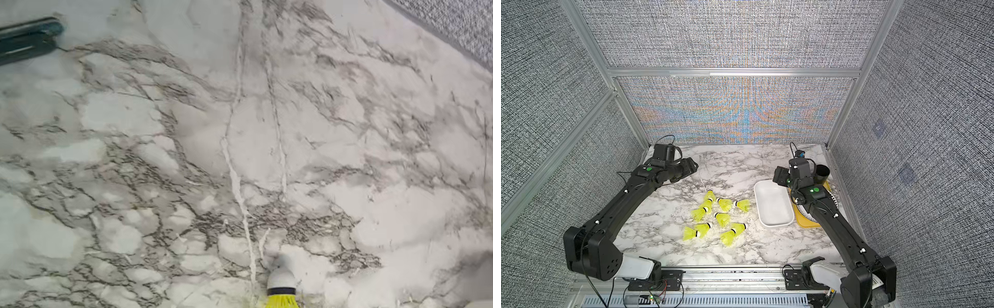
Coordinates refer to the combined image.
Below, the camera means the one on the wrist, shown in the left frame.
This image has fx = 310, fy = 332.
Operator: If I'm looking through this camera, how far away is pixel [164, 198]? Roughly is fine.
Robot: roughly 0.29 m
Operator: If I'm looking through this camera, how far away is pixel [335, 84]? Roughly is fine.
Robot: roughly 0.35 m
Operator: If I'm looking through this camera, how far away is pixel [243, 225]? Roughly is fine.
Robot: roughly 0.30 m
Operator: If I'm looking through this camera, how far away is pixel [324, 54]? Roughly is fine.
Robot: roughly 0.36 m
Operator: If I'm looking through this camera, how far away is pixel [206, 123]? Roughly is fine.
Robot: roughly 0.31 m
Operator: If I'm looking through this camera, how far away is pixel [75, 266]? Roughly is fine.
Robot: roughly 0.26 m
